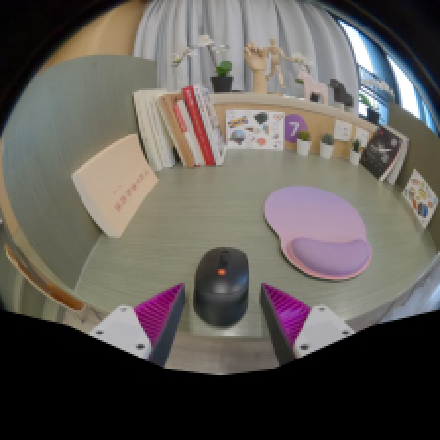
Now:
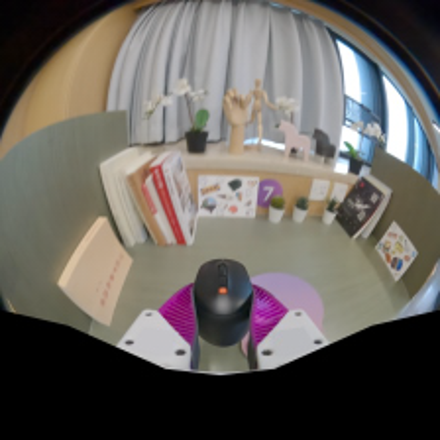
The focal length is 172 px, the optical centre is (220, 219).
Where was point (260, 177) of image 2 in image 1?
[285, 112]
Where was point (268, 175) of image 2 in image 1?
[292, 111]
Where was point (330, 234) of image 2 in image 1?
[358, 174]
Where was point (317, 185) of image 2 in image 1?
[339, 126]
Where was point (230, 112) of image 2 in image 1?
[251, 60]
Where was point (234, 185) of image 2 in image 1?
[261, 118]
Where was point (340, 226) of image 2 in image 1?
[367, 170]
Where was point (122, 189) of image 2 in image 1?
[153, 112]
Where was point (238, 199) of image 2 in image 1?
[266, 132]
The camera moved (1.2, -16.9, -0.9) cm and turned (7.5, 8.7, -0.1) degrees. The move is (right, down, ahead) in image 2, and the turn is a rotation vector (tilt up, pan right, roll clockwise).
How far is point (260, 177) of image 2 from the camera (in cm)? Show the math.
Match in image 1: (285, 112)
Lens distortion: too large to triangulate
Depth ≈ 58.8 cm
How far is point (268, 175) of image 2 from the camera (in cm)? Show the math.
Match in image 1: (292, 111)
Lens distortion: too large to triangulate
Depth ≈ 58.5 cm
